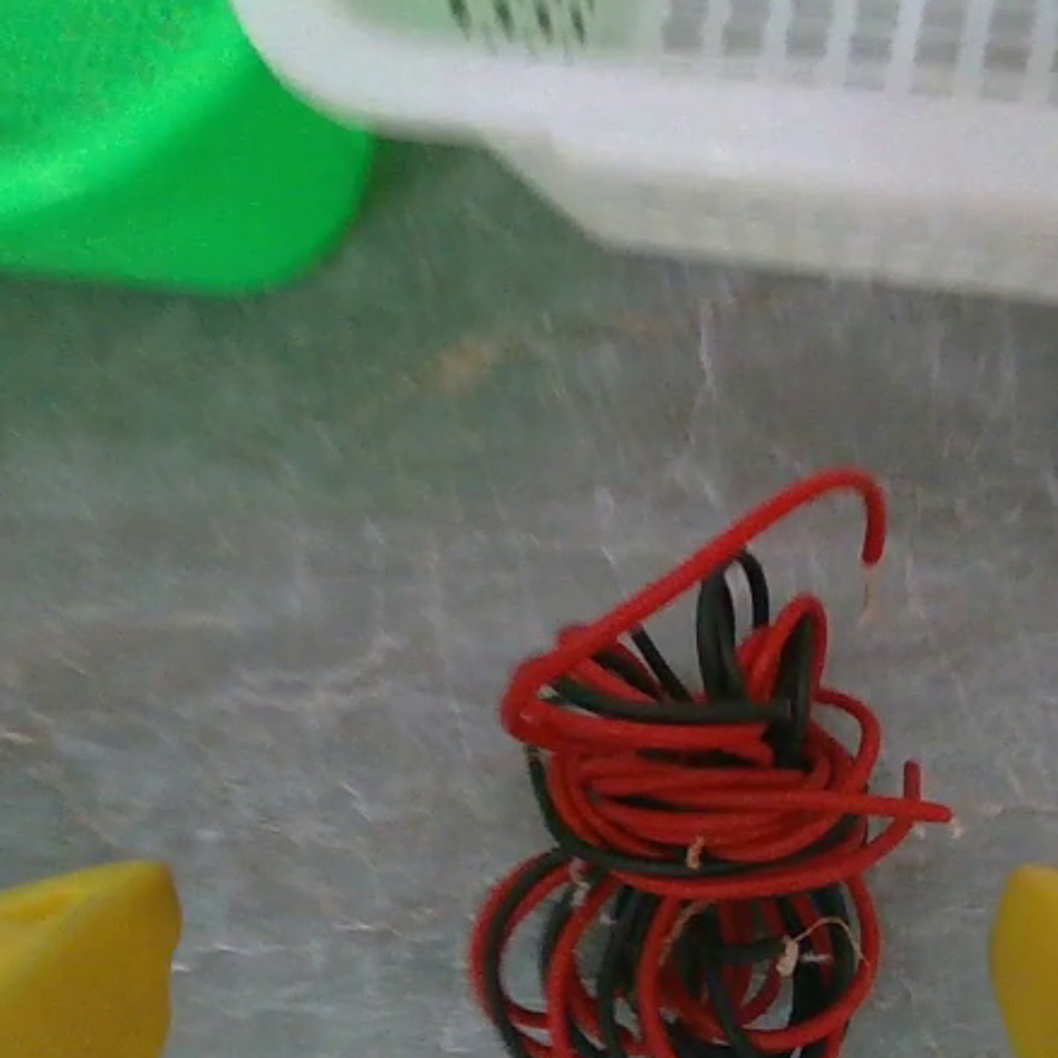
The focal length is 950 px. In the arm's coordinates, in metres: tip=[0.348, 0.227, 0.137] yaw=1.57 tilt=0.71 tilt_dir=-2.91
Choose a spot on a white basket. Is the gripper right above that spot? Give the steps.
White basket: pixel (892, 155)
Where the gripper would land: (667, 858)
Gap right in the image ~ 0.037 m
Gap up in the image ~ 0.089 m
Image right, in the arm's axes = (cos(yaw), sin(yaw)) = (cos(1.57), sin(1.57)) = (0.001, 1.000)
Image up, in the arm's axes = (-sin(yaw), cos(yaw)) = (-1.000, 0.001)
Move = gap right * image right + gap up * image up = 0.037 * (0.001, 1.000) + 0.089 * (-1.000, 0.001) = (-0.089, 0.037) m
Goal = tip + move = (0.348, 0.227) + (-0.089, 0.037) = (0.259, 0.264) m
Length of the move = sqrt((-0.089)**2 + 0.037**2) = 0.096 m
Lined up (within 0.02 m)? 0.096 >= 0.02, so no
